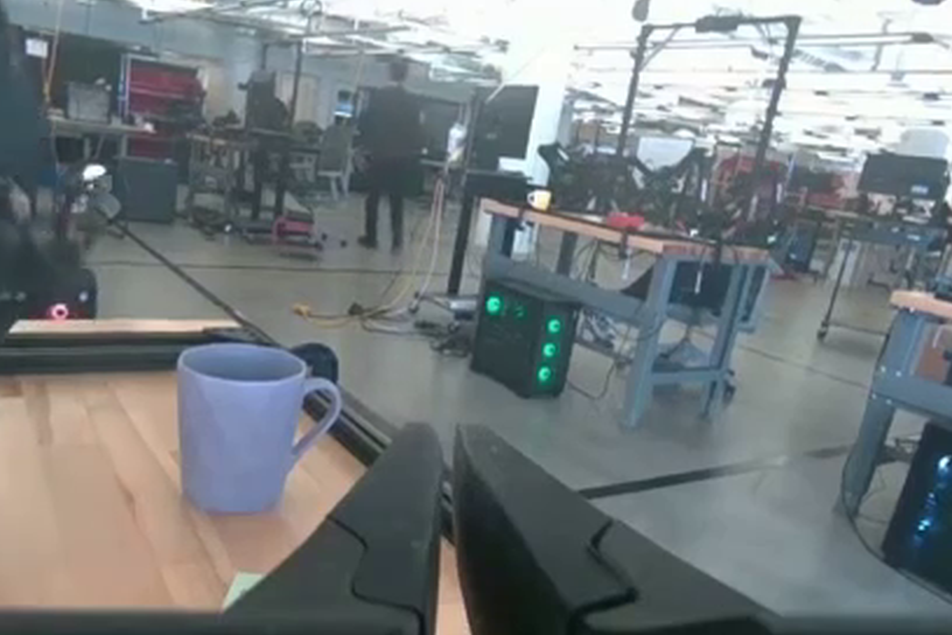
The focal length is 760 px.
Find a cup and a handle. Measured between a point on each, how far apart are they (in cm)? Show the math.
Cup: pixel (241, 435), depth ≈ 50.0 cm
Handle: pixel (318, 386), depth ≈ 54.9 cm
Difference in the image plane ≈ 5.6 cm
Depth difference = 54.9 - 50.0 = 4.9 cm
Straight-line distance = √(difference in the image plane² + depth difference²) = √(5.6² + 4.9²) = 7.4 cm
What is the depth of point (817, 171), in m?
4.893
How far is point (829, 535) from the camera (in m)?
2.753
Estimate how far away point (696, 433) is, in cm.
366.9
